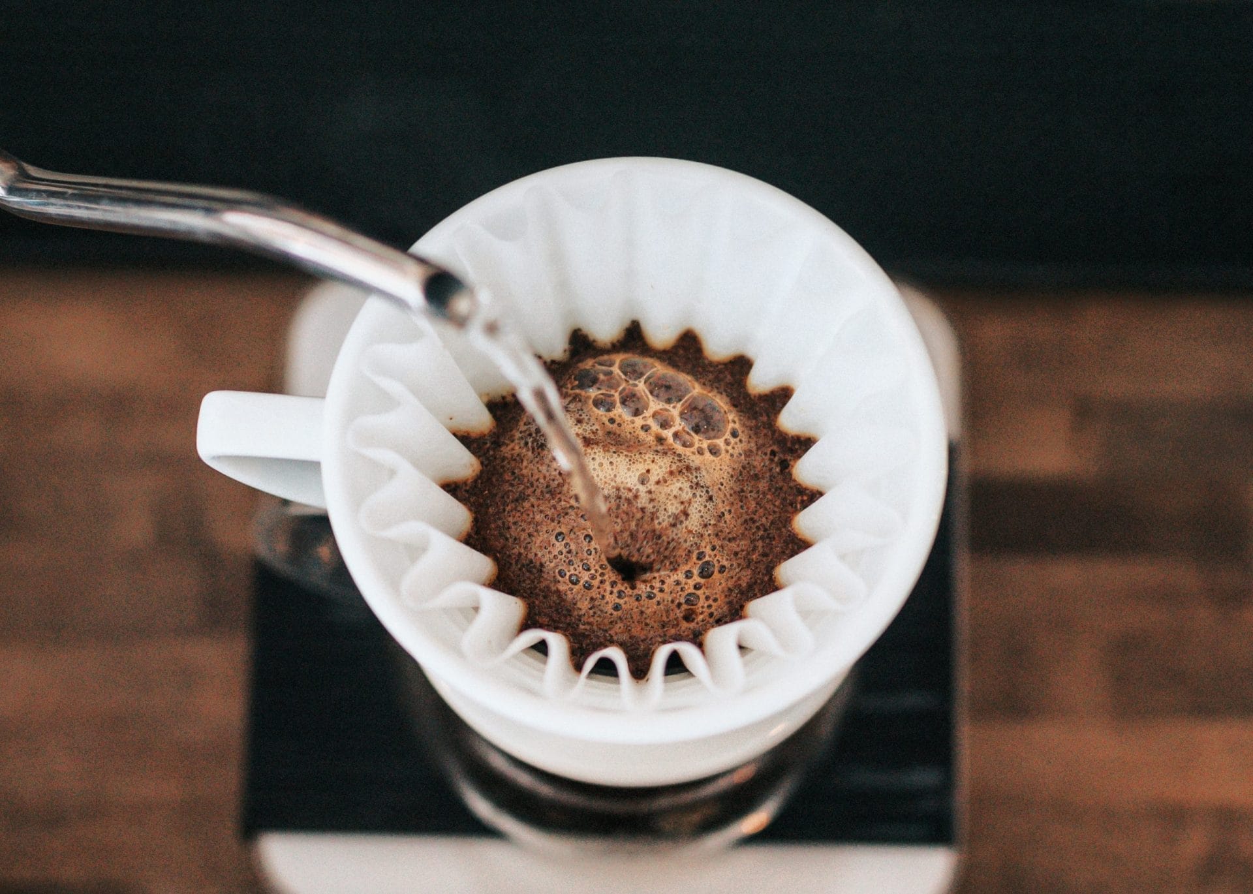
the dripper handle depth estimate (inches)	12.1
measured distance the point at (300,603) to the point at (842,596) (inches)	7.9
the point at (816,748) camera range (inches)	17.5
range to the point at (300,603) (inches)	18.0
